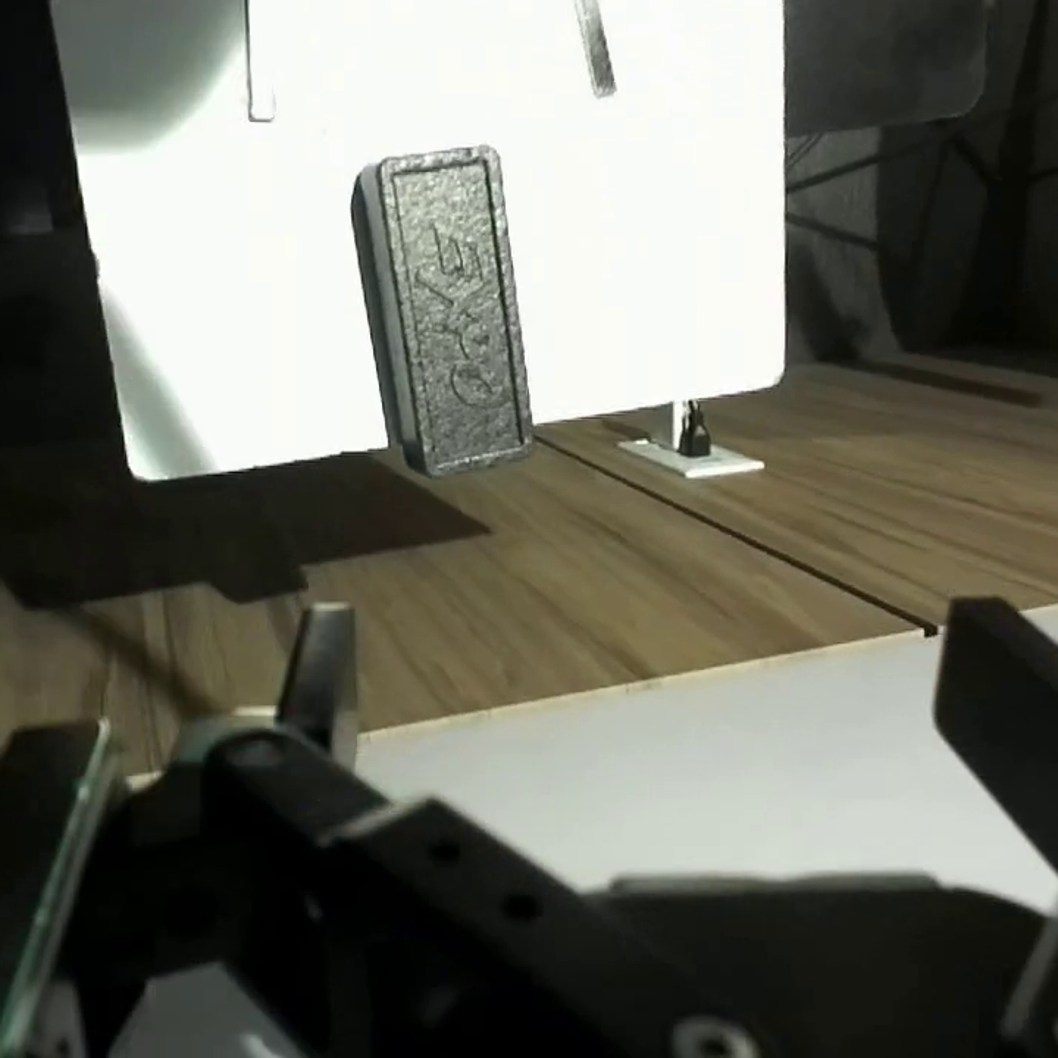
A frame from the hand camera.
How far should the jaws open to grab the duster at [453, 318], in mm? 60 mm
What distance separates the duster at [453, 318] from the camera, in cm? 42.1 cm
